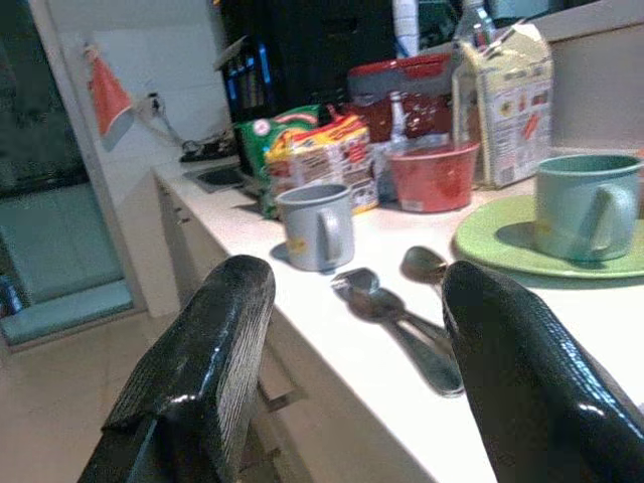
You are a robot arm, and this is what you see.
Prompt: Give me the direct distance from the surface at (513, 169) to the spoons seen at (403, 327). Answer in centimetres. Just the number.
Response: 42.6

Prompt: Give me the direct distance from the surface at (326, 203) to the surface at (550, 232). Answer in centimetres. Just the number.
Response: 21.0

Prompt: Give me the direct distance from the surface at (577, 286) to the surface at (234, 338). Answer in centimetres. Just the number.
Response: 34.0

